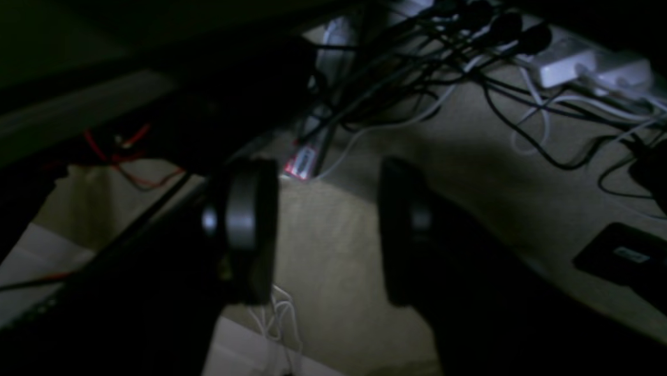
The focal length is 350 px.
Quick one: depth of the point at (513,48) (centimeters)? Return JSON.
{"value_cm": 78.3}
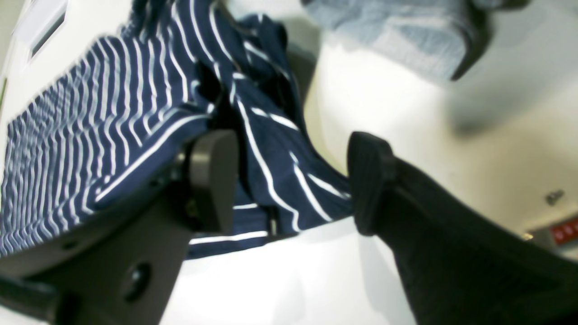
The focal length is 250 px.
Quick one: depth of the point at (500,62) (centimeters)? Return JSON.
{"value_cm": 15.1}
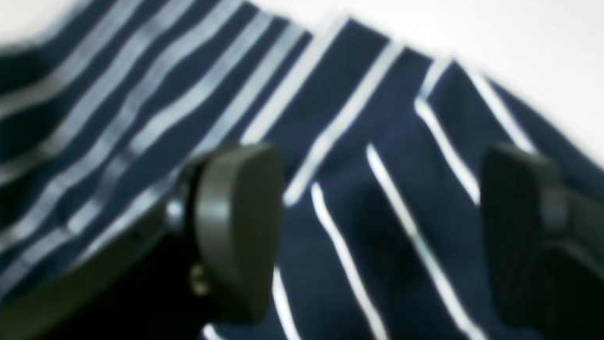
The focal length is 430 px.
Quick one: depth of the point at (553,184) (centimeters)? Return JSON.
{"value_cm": 7.3}
